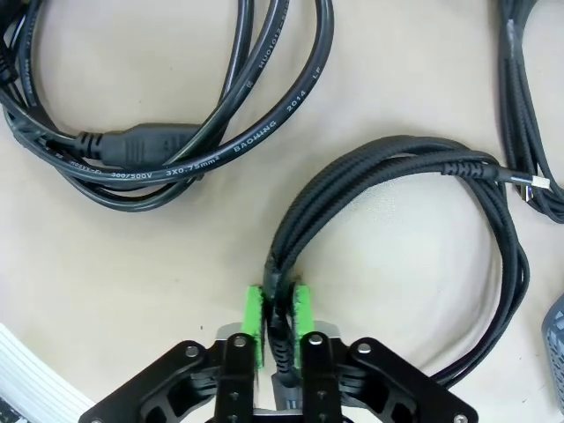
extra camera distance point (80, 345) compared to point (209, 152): 7 centimetres
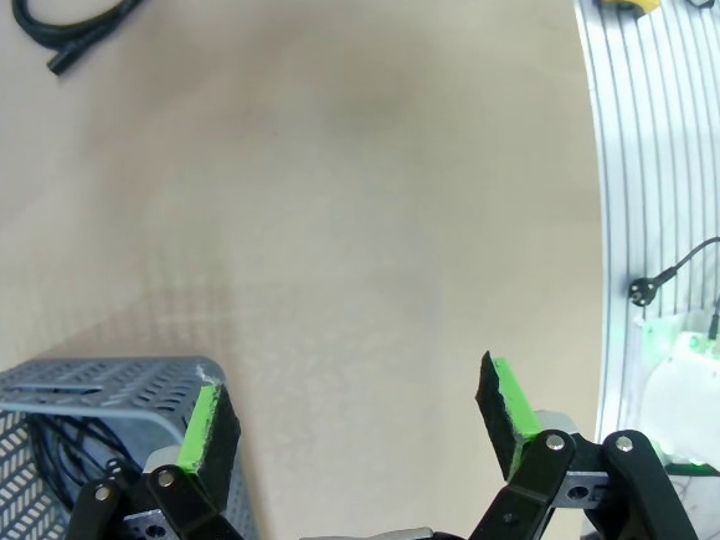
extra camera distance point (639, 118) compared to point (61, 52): 20 centimetres
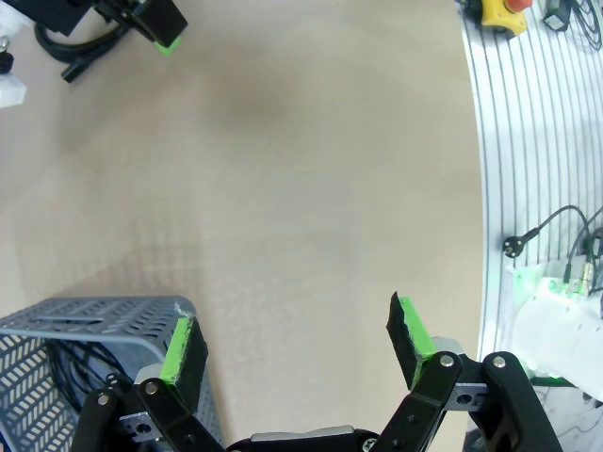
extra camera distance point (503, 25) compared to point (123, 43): 13 centimetres
